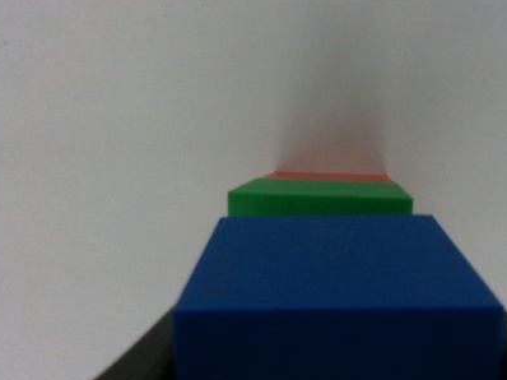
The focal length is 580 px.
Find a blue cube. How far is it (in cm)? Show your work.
Position in the image: (336, 311)
Opposite edges: (173, 325), (503, 325)
Apparent span = 503 - 173 = 330 px
Real span ≈ 5.6 cm
Distance from the camera = focal length * real span / apparent span = 580 * 5.6 / 330 = 9.8 cm
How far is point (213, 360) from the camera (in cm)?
9.8
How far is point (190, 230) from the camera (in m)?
0.251
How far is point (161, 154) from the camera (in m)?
0.247
